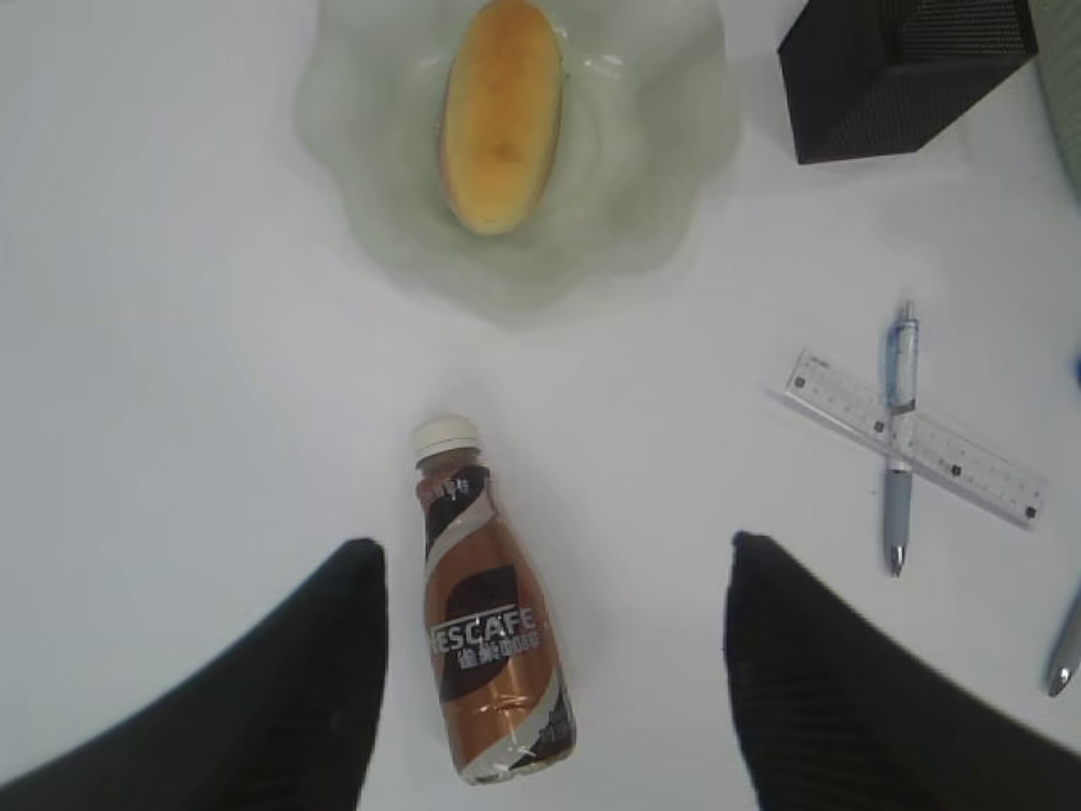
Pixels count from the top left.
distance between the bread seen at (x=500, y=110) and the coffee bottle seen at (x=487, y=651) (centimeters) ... 25.0
